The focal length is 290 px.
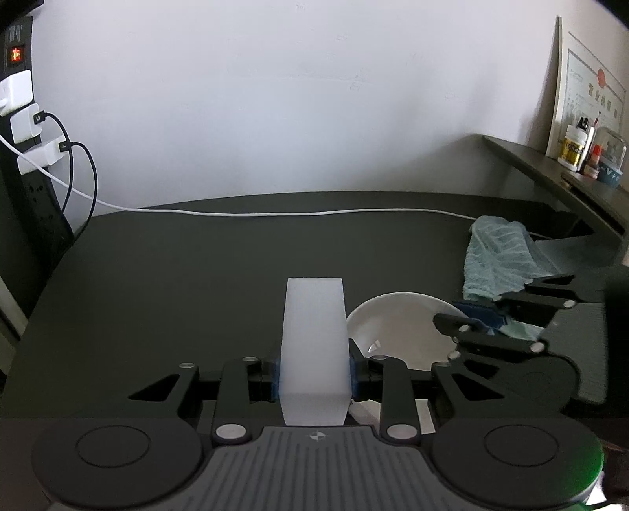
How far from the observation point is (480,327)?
16.7 cm

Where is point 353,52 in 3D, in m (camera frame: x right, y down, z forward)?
(0.048, -0.312, 0.320)

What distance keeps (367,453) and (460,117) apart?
1.705 feet

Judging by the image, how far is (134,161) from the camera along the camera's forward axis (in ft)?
1.160

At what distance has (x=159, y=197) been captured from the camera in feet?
1.316

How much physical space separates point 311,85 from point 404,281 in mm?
291

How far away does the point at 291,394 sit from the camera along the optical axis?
106 mm

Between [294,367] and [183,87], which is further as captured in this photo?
[183,87]

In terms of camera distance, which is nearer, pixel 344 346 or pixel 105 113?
pixel 344 346

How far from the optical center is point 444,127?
0.414 m

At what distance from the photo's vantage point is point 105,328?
0.751 ft

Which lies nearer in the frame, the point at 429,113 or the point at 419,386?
the point at 419,386

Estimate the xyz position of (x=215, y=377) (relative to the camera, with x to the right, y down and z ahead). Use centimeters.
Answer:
(-3.6, 3.5, 9.3)

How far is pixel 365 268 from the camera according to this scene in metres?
0.321

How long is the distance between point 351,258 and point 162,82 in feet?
1.156

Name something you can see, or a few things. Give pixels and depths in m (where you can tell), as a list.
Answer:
- white bowl [393, 330]: 0.224 m
- white cable [274, 214]
- power strip [41, 203]
- raised shelf [550, 168]: 0.348 m
- crumpled light-blue cloth [495, 256]: 0.355 m
- white sponge block [314, 326]: 0.128 m

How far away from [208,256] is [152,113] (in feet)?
0.764

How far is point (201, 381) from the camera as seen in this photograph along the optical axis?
0.290ft
